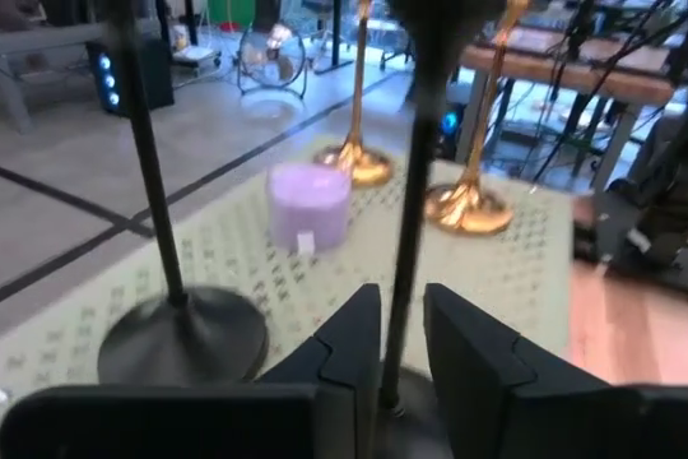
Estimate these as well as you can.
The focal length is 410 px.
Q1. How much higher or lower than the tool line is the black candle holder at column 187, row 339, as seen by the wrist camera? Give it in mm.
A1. Down 43 mm

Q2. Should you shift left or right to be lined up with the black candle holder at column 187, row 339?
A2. Left

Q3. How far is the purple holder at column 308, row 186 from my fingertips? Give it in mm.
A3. Roughly 148 mm

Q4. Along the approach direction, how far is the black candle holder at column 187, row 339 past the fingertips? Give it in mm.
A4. Roughly 46 mm

